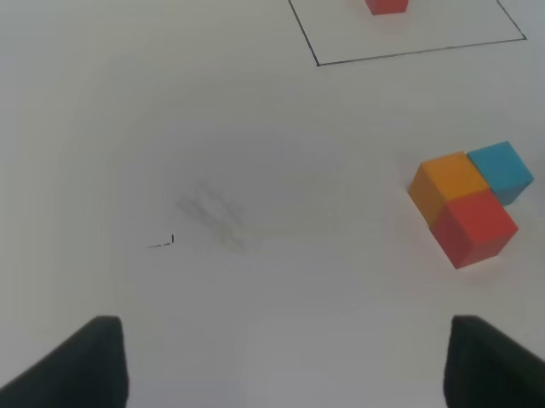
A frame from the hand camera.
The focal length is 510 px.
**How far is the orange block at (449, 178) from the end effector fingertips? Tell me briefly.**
29.6 centimeters away.

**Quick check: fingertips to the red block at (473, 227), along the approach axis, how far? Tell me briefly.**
Approximately 22.5 centimeters.

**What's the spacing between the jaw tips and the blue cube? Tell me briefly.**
I'd put it at 31.4 centimeters.

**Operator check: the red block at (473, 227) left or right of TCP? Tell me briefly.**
Right, I think.

